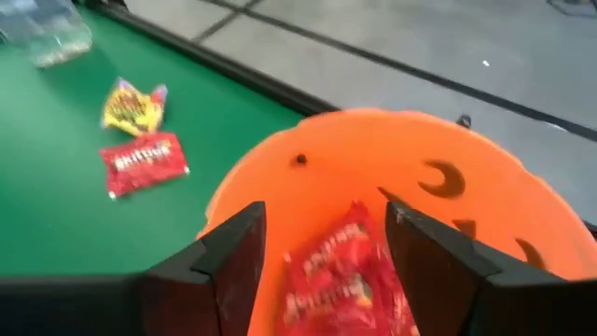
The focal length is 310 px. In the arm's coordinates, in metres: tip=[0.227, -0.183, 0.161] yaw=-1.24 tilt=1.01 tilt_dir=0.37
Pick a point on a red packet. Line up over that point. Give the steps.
Red packet: at (144, 162)
Spot straight below the gripper: (325, 306)
Error right in the picture ~ -0.188 m
Error up in the picture ~ 0.150 m
Picture right, in the arm's axes = (cos(yaw), sin(yaw)) = (cos(-1.24), sin(-1.24)) = (0.325, -0.946)
Picture up, in the arm's axes = (-sin(yaw), cos(yaw)) = (0.946, 0.325)
Move = error right * picture right + error up * picture up = -0.188 * (0.325, -0.946) + 0.150 * (0.946, 0.325) = (0.081, 0.227) m
New position = tip + move = (0.227, -0.183) + (0.081, 0.227) = (0.308, 0.044) m
Length of the move = sqrt(0.081**2 + 0.227**2) = 0.241 m
Lined up to begin with (within 0.02 m)? 0.241 >= 0.02, so no
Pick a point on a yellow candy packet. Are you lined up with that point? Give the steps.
Yellow candy packet: at (133, 108)
Spot straight below the gripper: (325, 306)
Error right in the picture ~ -0.220 m
Error up in the picture ~ 0.226 m
Picture right, in the arm's axes = (cos(yaw), sin(yaw)) = (cos(-1.24), sin(-1.24)) = (0.325, -0.946)
Picture up, in the arm's axes = (-sin(yaw), cos(yaw)) = (0.946, 0.325)
Move = error right * picture right + error up * picture up = -0.220 * (0.325, -0.946) + 0.226 * (0.946, 0.325) = (0.142, 0.282) m
New position = tip + move = (0.227, -0.183) + (0.142, 0.282) = (0.369, 0.099) m
Length of the move = sqrt(0.142**2 + 0.282**2) = 0.316 m
Lined up (within 0.02 m)? 0.316 >= 0.02, so no
